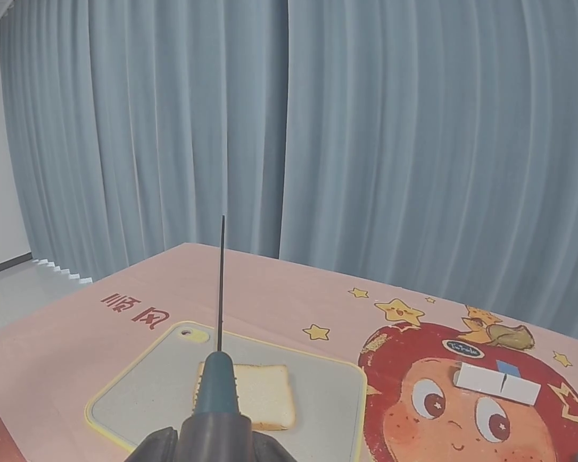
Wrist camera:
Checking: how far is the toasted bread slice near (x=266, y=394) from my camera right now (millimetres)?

234

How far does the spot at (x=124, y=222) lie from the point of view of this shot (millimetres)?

1479

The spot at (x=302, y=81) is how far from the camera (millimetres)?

964

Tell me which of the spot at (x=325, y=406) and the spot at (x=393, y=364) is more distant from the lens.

spot at (x=393, y=364)

